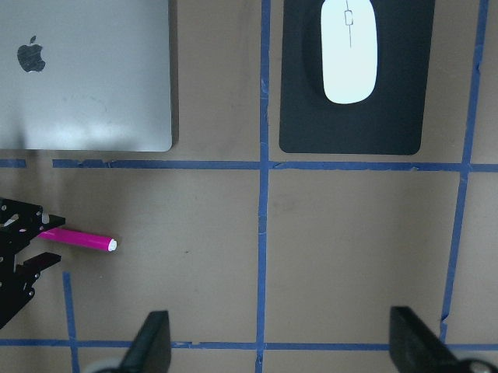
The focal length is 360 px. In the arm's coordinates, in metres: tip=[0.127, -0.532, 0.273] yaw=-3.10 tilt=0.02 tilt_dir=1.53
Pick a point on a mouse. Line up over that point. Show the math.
Mouse: pixel (348, 26)
Spot straight below the gripper: (261, 203)
Error right in the image: about 0.093 m
Error up in the image: about 0.190 m
Image right, in the arm's axes = (cos(yaw), sin(yaw)) = (cos(-3.10), sin(-3.10)) = (-0.999, -0.042)
Image up, in the arm's axes = (-sin(yaw), cos(yaw)) = (0.042, -0.999)
Move = error right * image right + error up * image up = 0.093 * (-0.999, -0.042) + 0.190 * (0.042, -0.999) = (-0.085, -0.194) m
New position = tip + move = (0.127, -0.532) + (-0.085, -0.194) = (0.042, -0.726) m
Distance to move = sqrt((-0.085)^2 + (-0.194)^2) = 0.212 m
Already lined up (within 0.02 m)? 0.212 >= 0.02, so no
